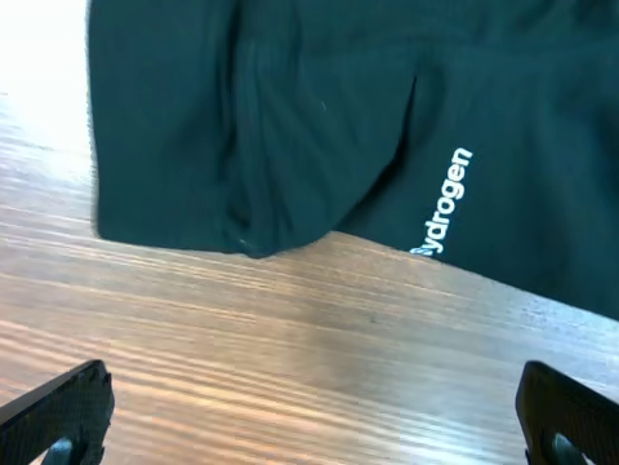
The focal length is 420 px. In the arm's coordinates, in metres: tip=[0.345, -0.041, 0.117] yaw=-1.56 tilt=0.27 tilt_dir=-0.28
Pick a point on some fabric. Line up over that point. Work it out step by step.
Fabric: at (488, 133)
Spot straight below the gripper: (298, 248)
Gap right in the image: about 0.095 m
Gap up in the image: about 0.060 m
Image right, in the arm's axes = (cos(yaw), sin(yaw)) = (cos(-1.56), sin(-1.56)) = (0.011, -1.000)
Image up, in the arm's axes = (-sin(yaw), cos(yaw)) = (1.000, 0.011)
Move = gap right * image right + gap up * image up = 0.095 * (0.011, -1.000) + 0.060 * (1.000, 0.011) = (0.061, -0.094) m
Target = tip + move = (0.345, -0.041) + (0.061, -0.094) = (0.406, -0.135) m
Distance to move = sqrt(0.061^2 + (-0.094)^2) = 0.112 m
Lined up before the move (within 0.02 m)? 0.112 >= 0.02, so no
